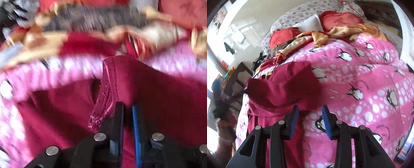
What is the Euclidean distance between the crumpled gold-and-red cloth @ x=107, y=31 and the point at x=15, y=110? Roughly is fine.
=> 28 centimetres.
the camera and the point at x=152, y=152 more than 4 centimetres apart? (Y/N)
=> Y.
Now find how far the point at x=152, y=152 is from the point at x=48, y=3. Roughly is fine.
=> 69 centimetres.
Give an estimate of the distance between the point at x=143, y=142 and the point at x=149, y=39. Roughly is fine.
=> 28 centimetres.
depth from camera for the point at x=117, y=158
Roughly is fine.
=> 7 centimetres.
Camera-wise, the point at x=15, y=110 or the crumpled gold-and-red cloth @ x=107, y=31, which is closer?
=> The point at x=15, y=110.
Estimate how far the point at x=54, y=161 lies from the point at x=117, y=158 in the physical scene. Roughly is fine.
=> 3 centimetres.
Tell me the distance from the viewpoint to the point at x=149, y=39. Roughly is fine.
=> 31 centimetres.
